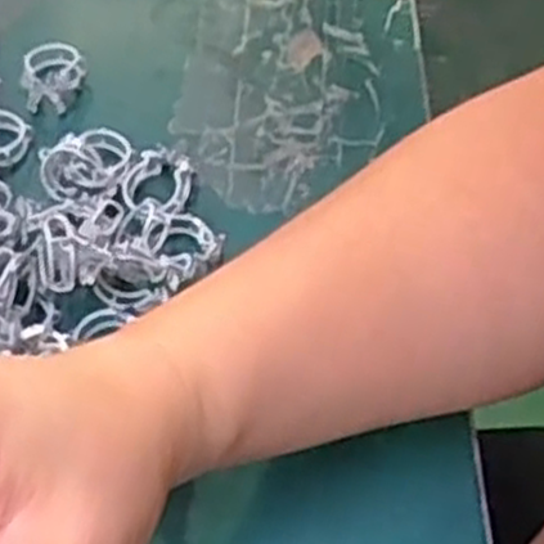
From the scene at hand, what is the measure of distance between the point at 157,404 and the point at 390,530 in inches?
4.54

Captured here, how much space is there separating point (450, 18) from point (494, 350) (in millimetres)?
1263

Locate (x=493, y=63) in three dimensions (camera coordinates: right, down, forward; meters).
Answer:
(0.301, -0.285, 1.443)

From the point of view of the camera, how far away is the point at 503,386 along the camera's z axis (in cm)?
32.2

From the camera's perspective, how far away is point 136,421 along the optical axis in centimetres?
23.5

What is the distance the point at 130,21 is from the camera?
447 millimetres

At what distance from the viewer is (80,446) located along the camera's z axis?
0.221 m

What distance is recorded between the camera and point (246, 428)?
0.271 metres

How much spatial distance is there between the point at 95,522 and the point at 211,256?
16.1cm

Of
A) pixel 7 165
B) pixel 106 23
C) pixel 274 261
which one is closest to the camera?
pixel 274 261

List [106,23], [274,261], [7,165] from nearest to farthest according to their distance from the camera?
[274,261]
[7,165]
[106,23]

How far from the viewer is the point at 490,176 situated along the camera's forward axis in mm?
316

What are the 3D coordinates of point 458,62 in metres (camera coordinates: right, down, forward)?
(0.247, -0.279, 1.400)

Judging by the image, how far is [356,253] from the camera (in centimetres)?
29.1

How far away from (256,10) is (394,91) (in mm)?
74

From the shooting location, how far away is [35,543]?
0.213 m

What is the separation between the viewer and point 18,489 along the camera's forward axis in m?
0.214

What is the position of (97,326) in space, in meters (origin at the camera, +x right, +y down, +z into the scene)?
(-0.063, 0.019, 0.358)

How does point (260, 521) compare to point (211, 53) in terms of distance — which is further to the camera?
point (211, 53)

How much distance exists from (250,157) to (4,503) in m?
0.221

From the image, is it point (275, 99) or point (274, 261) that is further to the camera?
point (275, 99)

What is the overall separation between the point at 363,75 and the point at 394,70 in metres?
0.013
